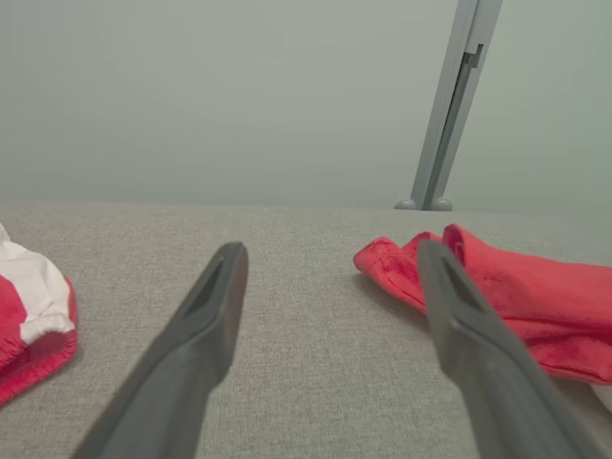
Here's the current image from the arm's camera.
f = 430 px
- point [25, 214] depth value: 36.9 cm
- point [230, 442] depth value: 19.4 cm
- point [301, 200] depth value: 72.1 cm
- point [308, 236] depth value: 36.4 cm
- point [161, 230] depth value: 35.6 cm
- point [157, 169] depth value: 66.9 cm
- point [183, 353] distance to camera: 7.6 cm
